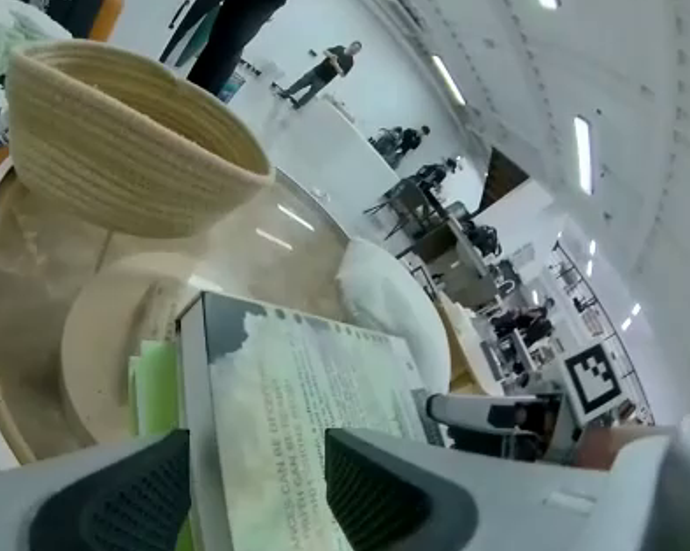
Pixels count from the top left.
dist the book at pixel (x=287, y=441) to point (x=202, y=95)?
~286 millimetres
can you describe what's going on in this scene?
a gripper is reaching toward a book on a round table, with a woven basket and a white rounded object nearby. behind it is a big white room with long ceiling lights, desks and equipment. a few people are standing or working in the background.
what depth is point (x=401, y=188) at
~3437 millimetres
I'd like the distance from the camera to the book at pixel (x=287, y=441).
~103 millimetres
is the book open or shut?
shut
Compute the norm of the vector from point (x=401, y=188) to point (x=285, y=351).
~3573 millimetres
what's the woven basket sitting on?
the round table
